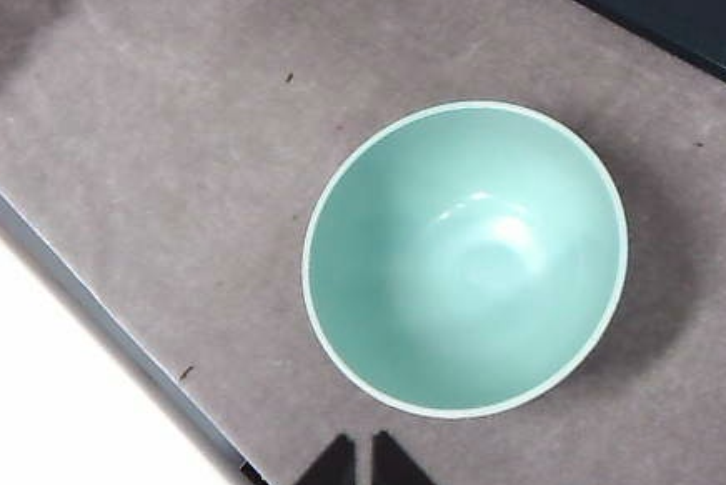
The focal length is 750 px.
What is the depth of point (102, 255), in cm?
39.8
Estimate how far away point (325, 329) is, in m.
0.275
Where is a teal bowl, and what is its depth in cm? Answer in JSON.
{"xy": [467, 250], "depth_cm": 32.5}
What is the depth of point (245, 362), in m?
0.352
